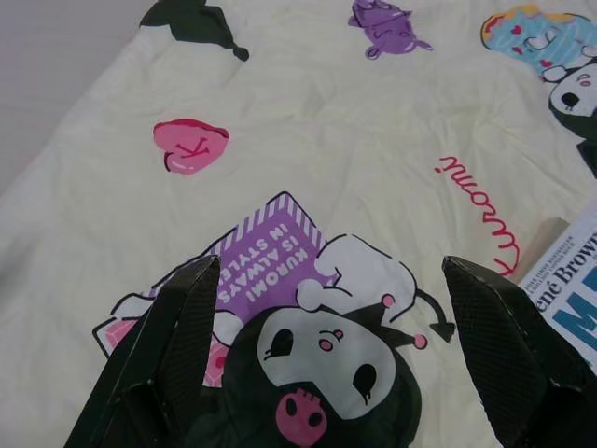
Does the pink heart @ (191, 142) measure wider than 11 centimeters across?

no

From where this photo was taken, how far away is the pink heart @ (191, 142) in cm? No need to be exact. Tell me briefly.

About 37 centimeters.

